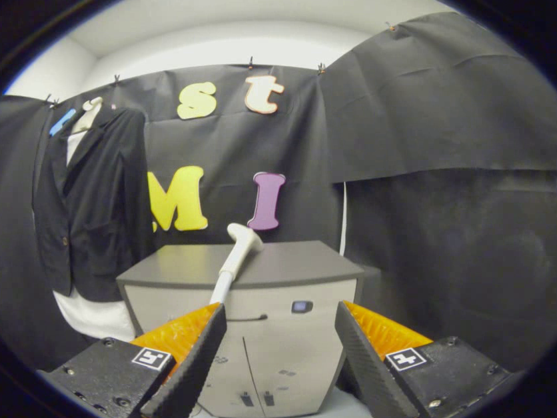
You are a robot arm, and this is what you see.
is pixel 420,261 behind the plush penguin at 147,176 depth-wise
The camera can't see the plush penguin from here.
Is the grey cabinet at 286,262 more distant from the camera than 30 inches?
no
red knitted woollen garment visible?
no
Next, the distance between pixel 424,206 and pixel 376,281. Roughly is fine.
17 inches
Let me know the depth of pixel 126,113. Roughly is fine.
17 inches
